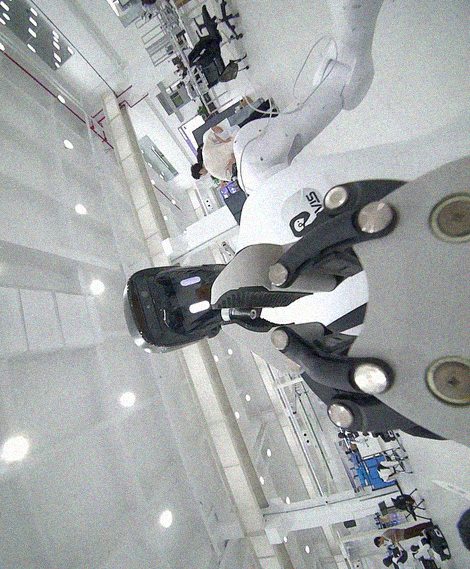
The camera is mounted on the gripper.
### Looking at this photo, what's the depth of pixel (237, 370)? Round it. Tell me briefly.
The depth at pixel (237, 370) is 6.6 metres.

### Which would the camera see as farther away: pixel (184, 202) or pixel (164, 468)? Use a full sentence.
Out of pixel (184, 202) and pixel (164, 468), the one further from the camera is pixel (184, 202).

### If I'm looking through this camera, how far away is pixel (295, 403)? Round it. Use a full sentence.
Seen from the camera, pixel (295, 403) lies at a depth of 6.1 metres.

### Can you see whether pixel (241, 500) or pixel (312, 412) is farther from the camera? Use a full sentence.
Of pixel (241, 500) and pixel (312, 412), the one with the larger depth is pixel (312, 412).

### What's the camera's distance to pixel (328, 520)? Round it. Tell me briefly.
The depth of pixel (328, 520) is 4.5 metres.

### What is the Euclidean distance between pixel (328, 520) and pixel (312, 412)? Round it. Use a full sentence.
The actual distance between pixel (328, 520) and pixel (312, 412) is close to 2.3 metres.

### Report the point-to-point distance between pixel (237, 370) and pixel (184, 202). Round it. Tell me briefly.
distance from pixel (237, 370) to pixel (184, 202) is roughly 5.3 metres

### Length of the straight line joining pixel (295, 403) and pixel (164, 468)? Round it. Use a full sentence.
A string stretched from pixel (295, 403) to pixel (164, 468) would measure 3.8 metres.

